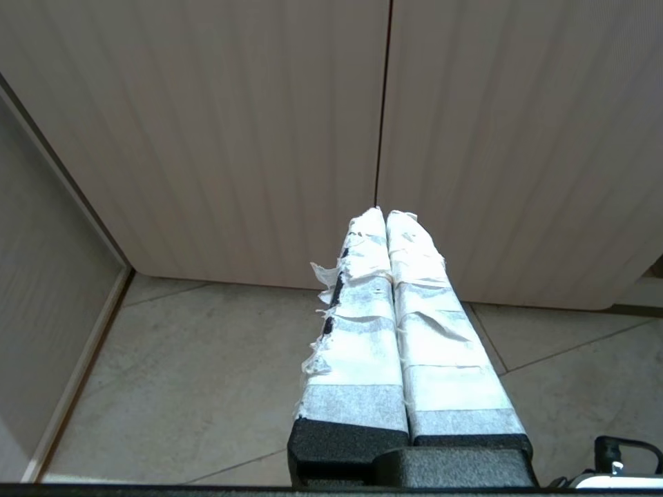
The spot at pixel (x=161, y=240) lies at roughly 73.7 cm from the camera.
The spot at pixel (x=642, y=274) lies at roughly 71.1 cm from the camera.
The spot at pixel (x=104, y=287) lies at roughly 81.3 cm from the camera.
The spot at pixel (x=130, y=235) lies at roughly 73.4 cm from the camera.
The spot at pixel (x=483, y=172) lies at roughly 54.1 cm from the camera.
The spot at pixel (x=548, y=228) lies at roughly 61.3 cm from the camera.
